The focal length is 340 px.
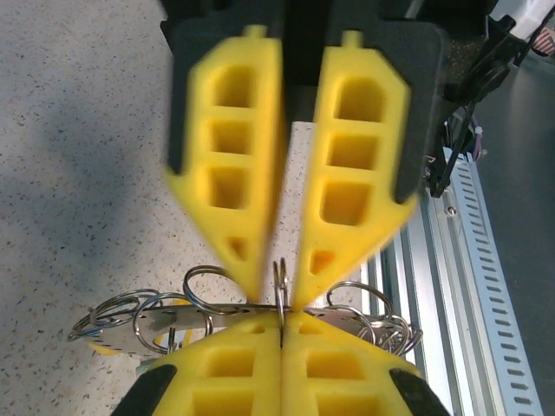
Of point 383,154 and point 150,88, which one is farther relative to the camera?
point 150,88

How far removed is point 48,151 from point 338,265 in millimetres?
301

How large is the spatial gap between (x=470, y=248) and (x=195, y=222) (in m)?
0.361

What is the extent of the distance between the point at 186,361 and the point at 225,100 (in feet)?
0.200

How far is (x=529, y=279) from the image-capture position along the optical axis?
1.185ft

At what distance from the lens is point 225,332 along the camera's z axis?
7.7 cm

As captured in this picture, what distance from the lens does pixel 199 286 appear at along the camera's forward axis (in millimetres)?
264

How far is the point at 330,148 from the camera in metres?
0.079

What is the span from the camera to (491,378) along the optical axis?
0.291m

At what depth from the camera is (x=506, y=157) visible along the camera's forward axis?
462mm

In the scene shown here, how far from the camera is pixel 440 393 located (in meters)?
0.273

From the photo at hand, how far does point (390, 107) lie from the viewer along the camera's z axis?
75 millimetres

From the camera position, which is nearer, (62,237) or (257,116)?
(257,116)

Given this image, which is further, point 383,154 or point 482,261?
point 482,261

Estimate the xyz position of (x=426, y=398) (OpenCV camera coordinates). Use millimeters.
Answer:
(24, 31, 55)

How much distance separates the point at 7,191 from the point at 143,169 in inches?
4.01

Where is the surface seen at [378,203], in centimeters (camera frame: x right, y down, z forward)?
(2.3, -0.1, 7.6)
